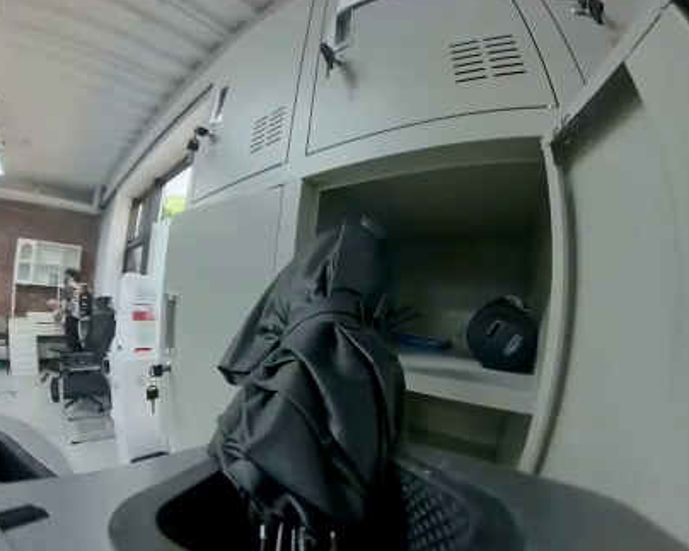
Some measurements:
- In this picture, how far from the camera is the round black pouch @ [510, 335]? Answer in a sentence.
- Relative to the camera, the round black pouch @ [510, 335] sits at a depth of 11.0 inches.
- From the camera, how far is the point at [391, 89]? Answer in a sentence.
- Seen from the camera, the point at [391, 89] lies at a depth of 9.8 inches.
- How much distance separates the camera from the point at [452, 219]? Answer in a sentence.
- The estimated depth of the point at [452, 219] from the camera is 15.3 inches.
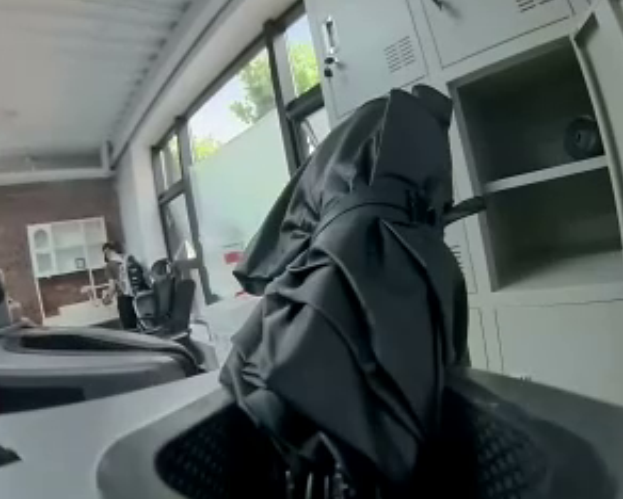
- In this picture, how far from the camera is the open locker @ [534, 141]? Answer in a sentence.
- Relative to the camera, the open locker @ [534, 141] sits at a depth of 27.4 inches.
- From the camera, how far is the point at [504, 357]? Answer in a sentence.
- Seen from the camera, the point at [504, 357] lies at a depth of 21.9 inches.
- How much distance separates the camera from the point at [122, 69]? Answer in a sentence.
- The estimated depth of the point at [122, 69] from the camera is 100.2 inches.
